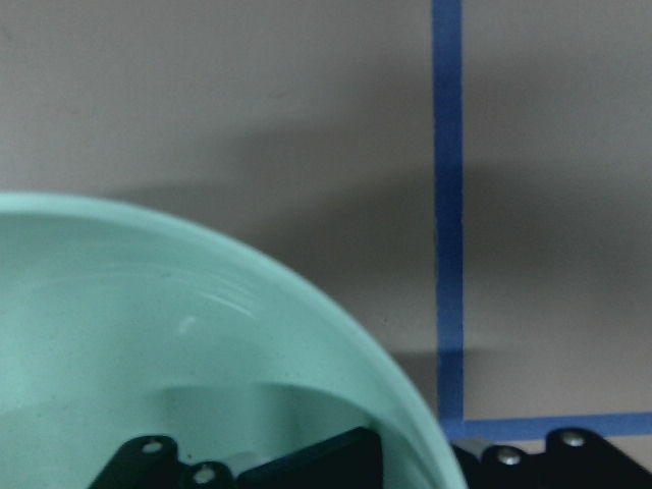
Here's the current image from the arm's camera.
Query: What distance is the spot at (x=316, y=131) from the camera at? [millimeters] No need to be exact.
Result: 164 millimeters
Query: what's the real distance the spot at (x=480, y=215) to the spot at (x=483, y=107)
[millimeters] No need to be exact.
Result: 37 millimeters
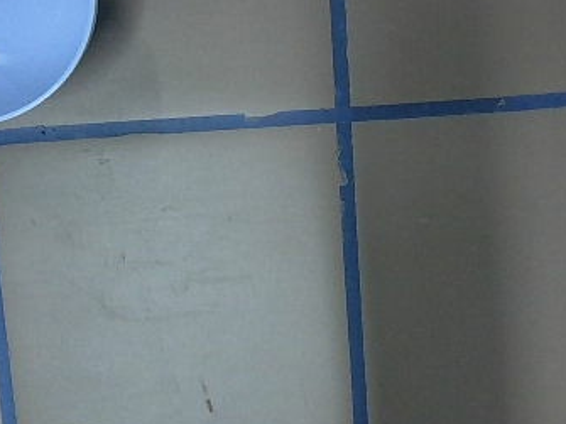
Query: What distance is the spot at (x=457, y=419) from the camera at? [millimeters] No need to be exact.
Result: 549 millimeters
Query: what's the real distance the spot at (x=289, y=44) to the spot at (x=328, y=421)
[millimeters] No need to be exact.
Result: 258 millimeters
